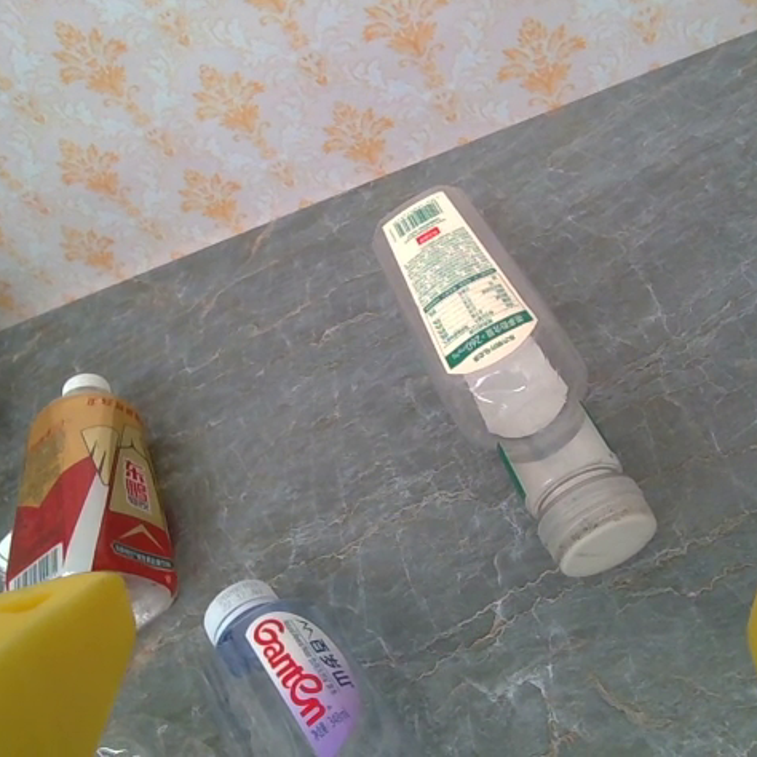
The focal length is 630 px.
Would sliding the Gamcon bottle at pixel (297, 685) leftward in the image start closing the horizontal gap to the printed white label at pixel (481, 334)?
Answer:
no
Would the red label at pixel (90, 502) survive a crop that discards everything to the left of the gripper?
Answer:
no
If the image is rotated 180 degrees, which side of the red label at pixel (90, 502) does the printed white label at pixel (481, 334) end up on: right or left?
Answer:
left
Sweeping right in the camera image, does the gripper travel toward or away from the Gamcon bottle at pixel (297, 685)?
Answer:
away from
